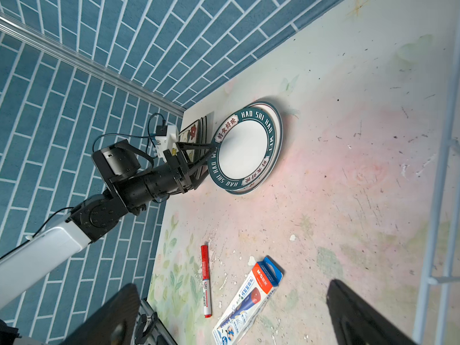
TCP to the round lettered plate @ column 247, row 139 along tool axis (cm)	39
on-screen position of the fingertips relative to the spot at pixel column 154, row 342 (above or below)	above
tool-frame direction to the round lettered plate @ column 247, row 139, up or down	down
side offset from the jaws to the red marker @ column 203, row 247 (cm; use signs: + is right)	-6
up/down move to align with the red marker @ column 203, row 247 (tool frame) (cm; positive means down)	27
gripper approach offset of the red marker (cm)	31
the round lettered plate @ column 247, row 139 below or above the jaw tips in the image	above
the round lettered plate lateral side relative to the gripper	right
